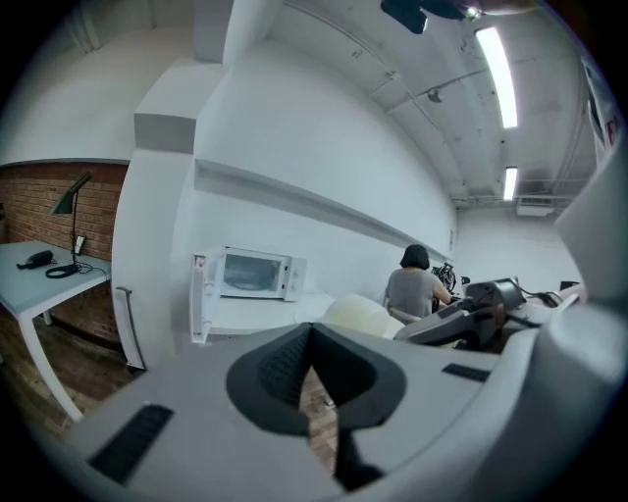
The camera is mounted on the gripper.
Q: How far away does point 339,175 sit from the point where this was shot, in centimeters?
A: 111 centimeters.
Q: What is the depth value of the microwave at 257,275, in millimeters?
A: 933 millimeters.
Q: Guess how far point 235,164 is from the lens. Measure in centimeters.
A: 75 centimeters.
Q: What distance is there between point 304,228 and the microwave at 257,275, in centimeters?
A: 51 centimeters.
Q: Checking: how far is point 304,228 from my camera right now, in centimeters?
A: 118 centimeters.
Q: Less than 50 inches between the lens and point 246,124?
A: Yes.
